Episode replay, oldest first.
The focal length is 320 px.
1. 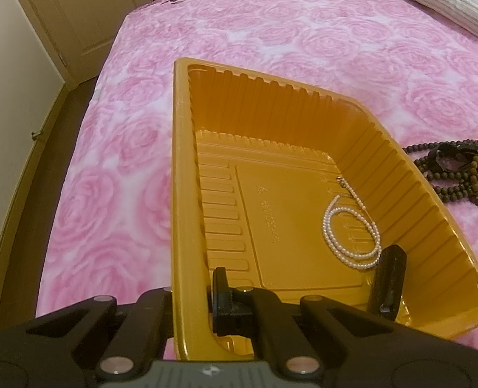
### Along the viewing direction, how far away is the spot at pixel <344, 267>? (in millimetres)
226 millimeters

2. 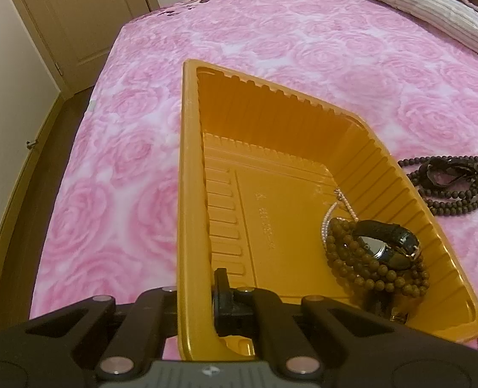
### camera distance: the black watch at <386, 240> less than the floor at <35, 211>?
yes

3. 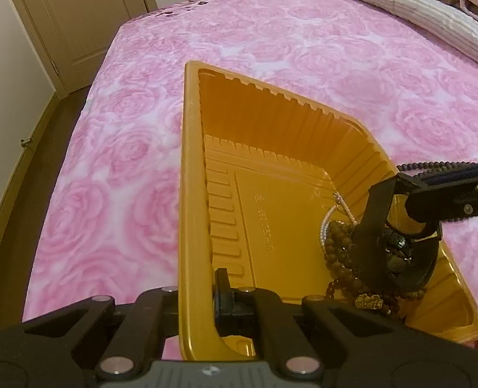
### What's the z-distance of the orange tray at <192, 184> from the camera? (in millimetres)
147 millimeters

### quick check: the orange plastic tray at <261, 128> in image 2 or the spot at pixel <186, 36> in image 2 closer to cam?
the orange plastic tray at <261, 128> in image 2

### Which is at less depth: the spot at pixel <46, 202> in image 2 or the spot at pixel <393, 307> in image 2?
the spot at pixel <393, 307> in image 2

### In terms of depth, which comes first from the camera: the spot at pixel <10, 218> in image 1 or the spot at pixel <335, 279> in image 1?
the spot at pixel <335, 279> in image 1

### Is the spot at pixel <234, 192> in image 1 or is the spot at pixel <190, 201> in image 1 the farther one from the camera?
the spot at pixel <234, 192> in image 1

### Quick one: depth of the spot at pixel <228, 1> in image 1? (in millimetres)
831 millimeters

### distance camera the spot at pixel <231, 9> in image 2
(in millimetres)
878 millimeters

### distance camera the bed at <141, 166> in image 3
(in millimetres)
386 millimeters

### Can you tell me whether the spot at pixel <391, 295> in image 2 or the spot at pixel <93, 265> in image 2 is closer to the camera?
the spot at pixel <391, 295> in image 2

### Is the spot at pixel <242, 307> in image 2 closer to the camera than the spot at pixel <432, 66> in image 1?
yes

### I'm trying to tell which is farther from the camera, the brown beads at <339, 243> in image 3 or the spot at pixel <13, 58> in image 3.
the spot at pixel <13, 58> in image 3

